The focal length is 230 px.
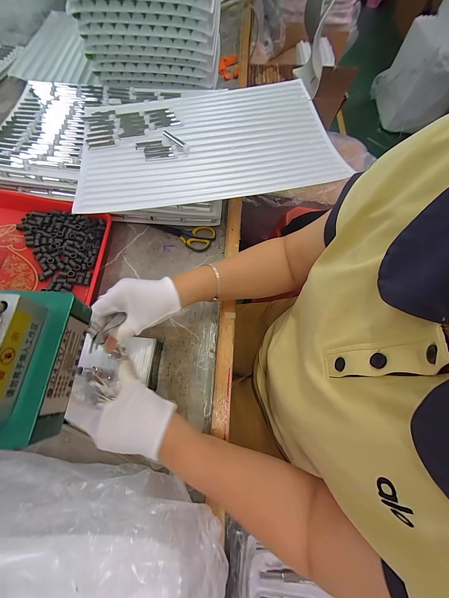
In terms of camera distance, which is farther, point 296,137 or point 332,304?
point 296,137

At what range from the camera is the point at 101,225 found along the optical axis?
46.9 cm

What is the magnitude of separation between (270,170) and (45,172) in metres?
0.440

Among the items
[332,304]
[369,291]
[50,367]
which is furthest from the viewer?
[332,304]

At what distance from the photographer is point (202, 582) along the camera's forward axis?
0.723 feet

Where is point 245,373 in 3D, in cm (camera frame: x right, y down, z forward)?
(4.6, 16.8, 54.0)

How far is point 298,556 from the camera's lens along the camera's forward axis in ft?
0.799

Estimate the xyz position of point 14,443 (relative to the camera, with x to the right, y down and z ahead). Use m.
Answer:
(-0.125, 0.085, 0.135)

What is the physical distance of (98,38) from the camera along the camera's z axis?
0.502 m

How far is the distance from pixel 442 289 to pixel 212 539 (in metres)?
0.274

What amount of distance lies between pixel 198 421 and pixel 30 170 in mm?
559

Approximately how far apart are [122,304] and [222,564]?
0.264 m

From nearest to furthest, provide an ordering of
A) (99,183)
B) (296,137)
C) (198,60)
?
(99,183) < (296,137) < (198,60)

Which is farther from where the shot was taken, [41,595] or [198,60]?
[198,60]

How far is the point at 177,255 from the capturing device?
0.484m

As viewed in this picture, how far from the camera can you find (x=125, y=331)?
0.285m

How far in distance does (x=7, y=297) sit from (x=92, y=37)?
73.6cm

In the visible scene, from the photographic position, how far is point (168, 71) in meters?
0.562

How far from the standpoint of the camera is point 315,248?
1.014 ft

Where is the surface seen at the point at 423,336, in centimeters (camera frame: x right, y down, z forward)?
(13.9, 2.6, 16.8)

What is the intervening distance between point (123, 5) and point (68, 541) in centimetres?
89.6

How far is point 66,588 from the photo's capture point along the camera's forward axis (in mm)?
217
